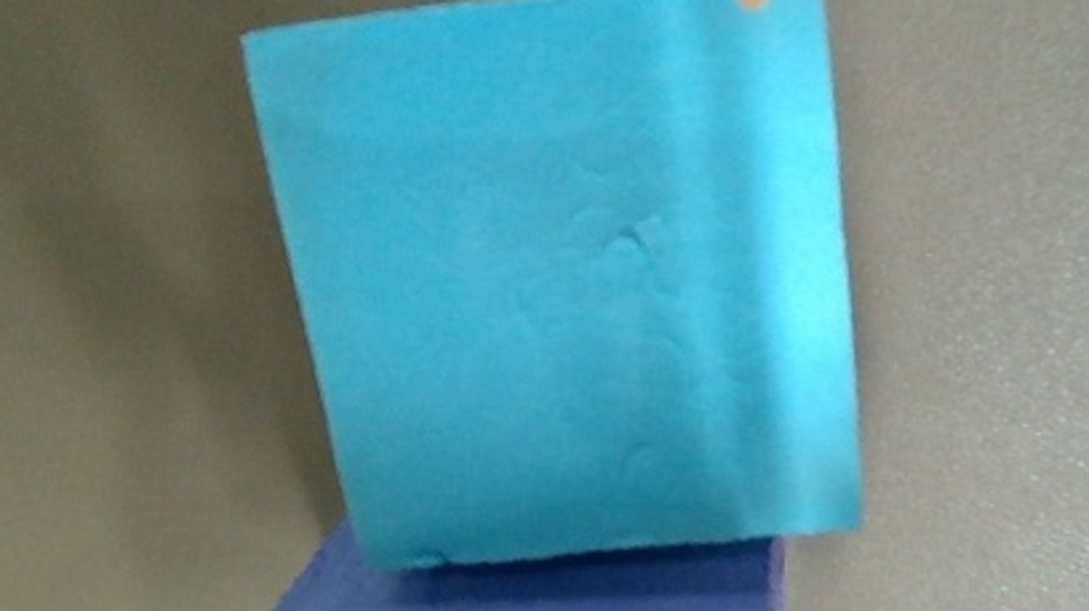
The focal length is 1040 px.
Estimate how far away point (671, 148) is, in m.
0.10
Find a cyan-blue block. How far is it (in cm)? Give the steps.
Pixel: (564, 233)
Endpoints: (303, 310), (841, 241)
Size in the image = sqrt((841 - 303)**2 + (310 - 241)**2) = 542 px
Physical size ~ 5.7 cm
Depth = focal length * physical size / size in the image = 1040 * 5.7 / 542 = 10.9 cm
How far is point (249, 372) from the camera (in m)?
0.19
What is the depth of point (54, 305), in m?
0.19
